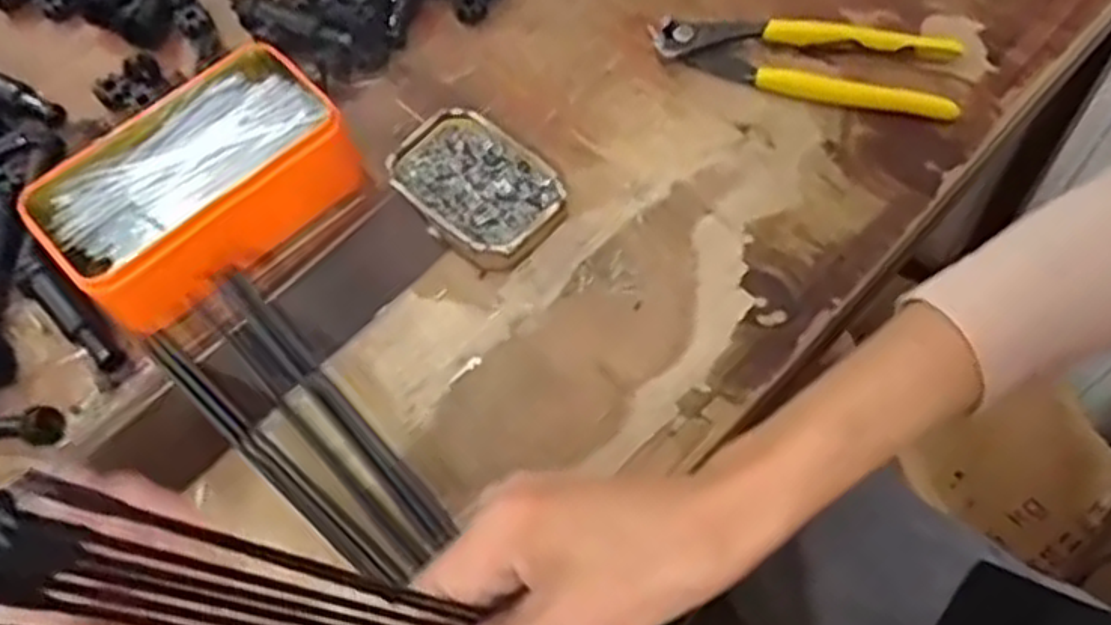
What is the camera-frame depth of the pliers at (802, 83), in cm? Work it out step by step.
Opposite edges: (659, 55), (948, 97)
Real span parallel to the image plane ≈ 16.3 cm
Span in the image = √((948 - 659)² + (97 - 55)²) = 292 px
Focal length ≈ 920 px
Depth = focal length · real span / span in the image = 920 · 16.3 / 292 = 51.4 cm
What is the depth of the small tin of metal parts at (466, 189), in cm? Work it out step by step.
Opposite edges: (420, 126), (538, 244)
Real span parallel to the image plane ≈ 8.6 cm
Span in the image = √((538 - 420)² + (244 - 126)²) = 167 px
Depth = focal length · real span / span in the image = 920 · 8.6 / 167 = 47.4 cm
